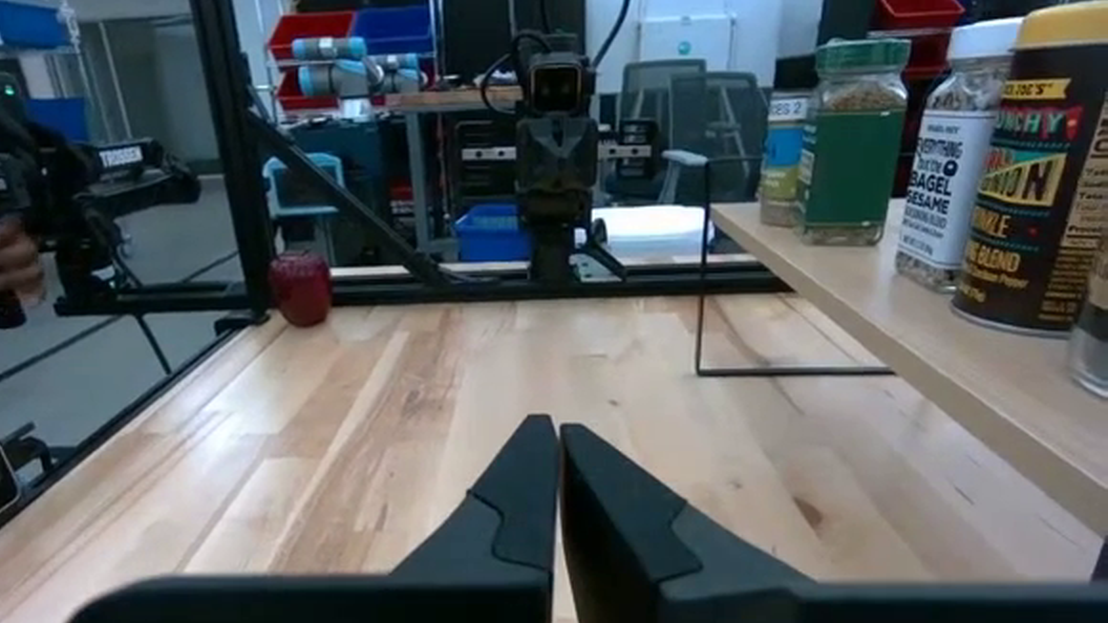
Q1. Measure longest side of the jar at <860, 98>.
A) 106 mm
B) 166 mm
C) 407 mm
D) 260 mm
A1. A)

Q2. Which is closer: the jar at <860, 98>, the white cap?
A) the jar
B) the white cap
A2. B)

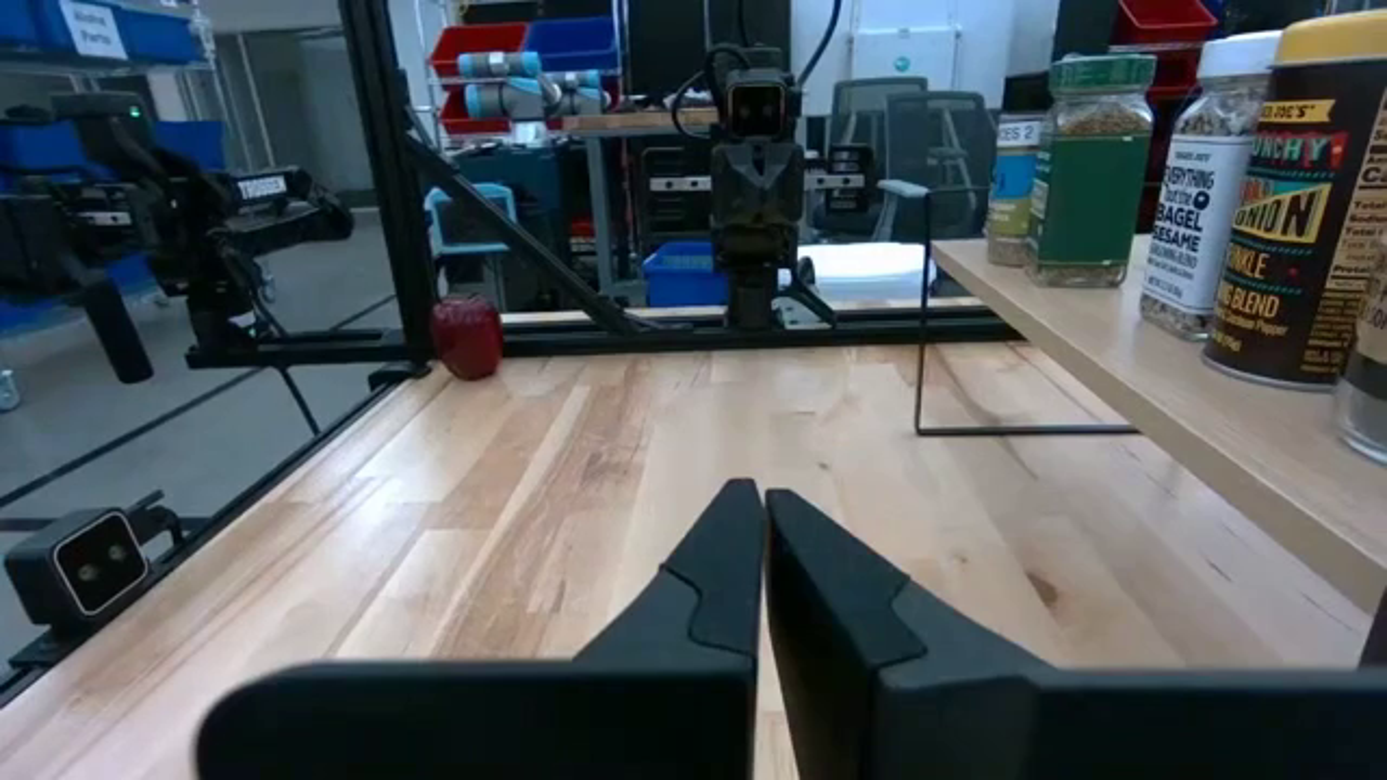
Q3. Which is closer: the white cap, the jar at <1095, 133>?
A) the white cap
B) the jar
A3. A)

